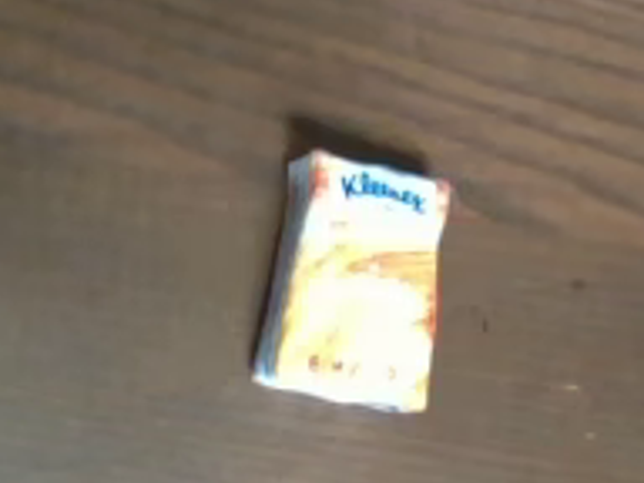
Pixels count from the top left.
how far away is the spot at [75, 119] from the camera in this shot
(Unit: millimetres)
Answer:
352 mm.
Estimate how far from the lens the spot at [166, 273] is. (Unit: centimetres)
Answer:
35.5 cm.
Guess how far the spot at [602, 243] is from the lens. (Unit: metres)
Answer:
0.413 m.
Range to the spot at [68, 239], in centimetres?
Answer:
34.6 cm.
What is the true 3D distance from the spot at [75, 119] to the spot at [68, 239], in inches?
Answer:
1.6 in.
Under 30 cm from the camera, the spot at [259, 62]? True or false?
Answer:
False.
